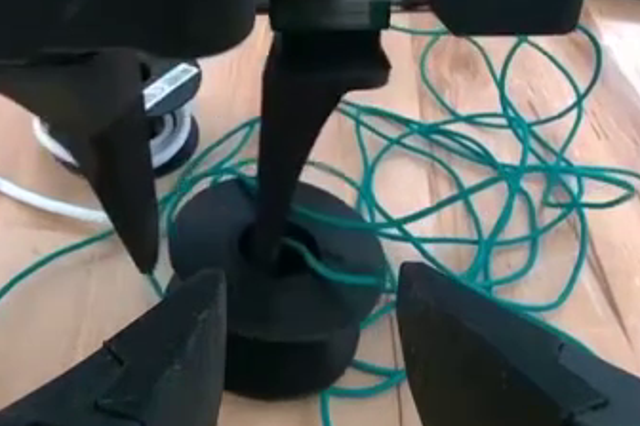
1. Q: how far are the fingertips from the small black spool at (298, 314) in cm? Format: JSON
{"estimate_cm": 6.9}
